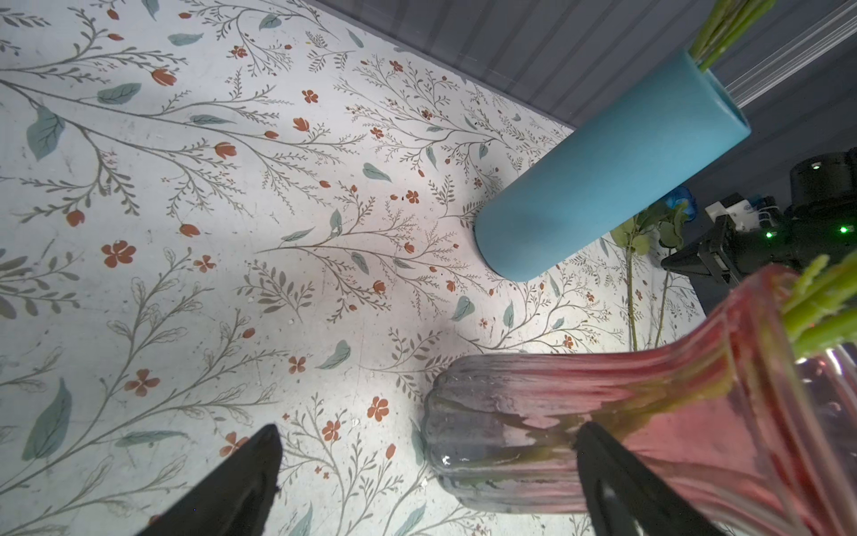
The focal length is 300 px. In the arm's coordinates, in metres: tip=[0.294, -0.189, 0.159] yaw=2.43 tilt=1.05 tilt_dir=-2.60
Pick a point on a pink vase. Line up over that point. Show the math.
Pink vase: pixel (736, 419)
Spot straight below the gripper: (329, 440)
Offset right in the image: about 0.068 m
Offset up in the image: about 0.003 m
Image right, in the arm's axes = (cos(yaw), sin(yaw)) = (cos(2.43), sin(2.43)) = (-0.757, 0.653)
Image up, in the arm's axes = (-sin(yaw), cos(yaw)) = (-0.653, -0.757)
Move = offset right * image right + offset up * image up = 0.068 * (-0.757, 0.653) + 0.003 * (-0.653, -0.757) = (-0.053, 0.042) m
New position = tip + move = (0.294, -0.189) + (-0.053, 0.042) = (0.241, -0.147) m
Length of the move = sqrt((-0.053)^2 + 0.042^2) = 0.068 m
Lined up already (within 0.02 m)? 0.068 >= 0.02, so no
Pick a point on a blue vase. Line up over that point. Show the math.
Blue vase: pixel (674, 123)
Spot straight below the gripper: (329, 440)
Offset right in the image: about 0.151 m
Offset up in the image: about 0.167 m
Image right, in the arm's axes = (cos(yaw), sin(yaw)) = (cos(2.43), sin(2.43)) = (-0.757, 0.653)
Image up, in the arm's axes = (-sin(yaw), cos(yaw)) = (-0.653, -0.757)
Move = offset right * image right + offset up * image up = 0.151 * (-0.757, 0.653) + 0.167 * (-0.653, -0.757) = (-0.223, -0.028) m
New position = tip + move = (0.294, -0.189) + (-0.223, -0.028) = (0.071, -0.217) m
Length of the move = sqrt((-0.223)^2 + (-0.028)^2) = 0.225 m
Lined up already (within 0.02 m)? 0.225 >= 0.02, so no
